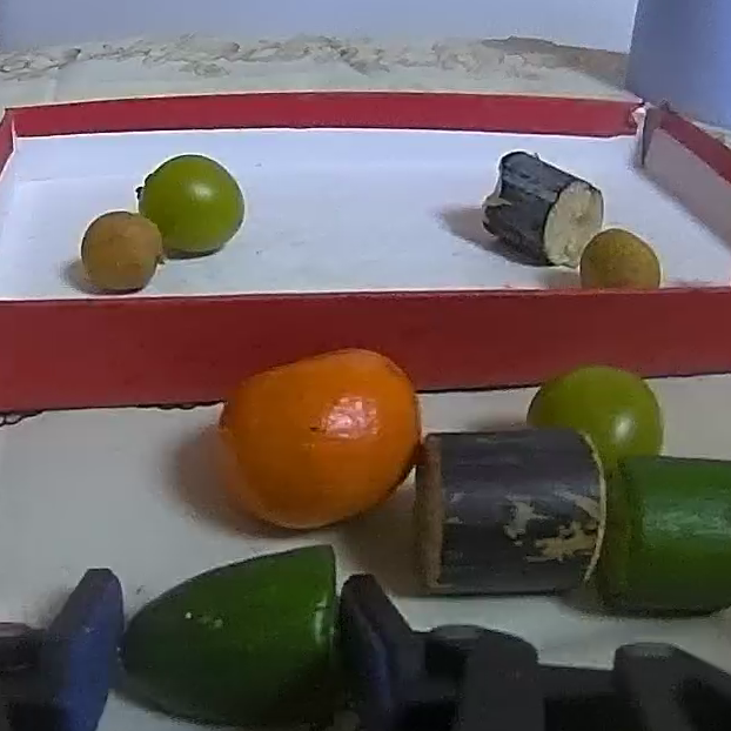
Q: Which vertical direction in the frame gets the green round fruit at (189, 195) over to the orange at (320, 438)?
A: Down.
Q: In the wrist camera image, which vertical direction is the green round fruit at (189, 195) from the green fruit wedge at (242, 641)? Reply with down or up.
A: Up.
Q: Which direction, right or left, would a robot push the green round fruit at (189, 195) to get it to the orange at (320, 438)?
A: Right.
